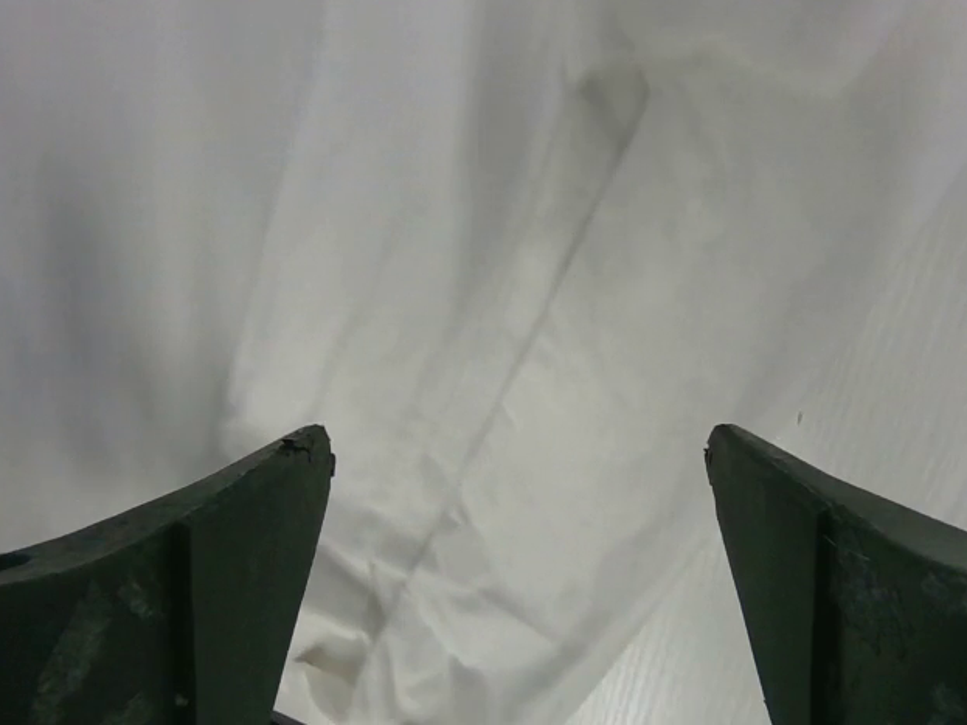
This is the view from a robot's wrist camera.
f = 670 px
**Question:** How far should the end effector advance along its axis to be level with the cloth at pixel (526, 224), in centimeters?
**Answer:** 12.9 cm.

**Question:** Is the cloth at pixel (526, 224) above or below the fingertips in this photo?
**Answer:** Above.

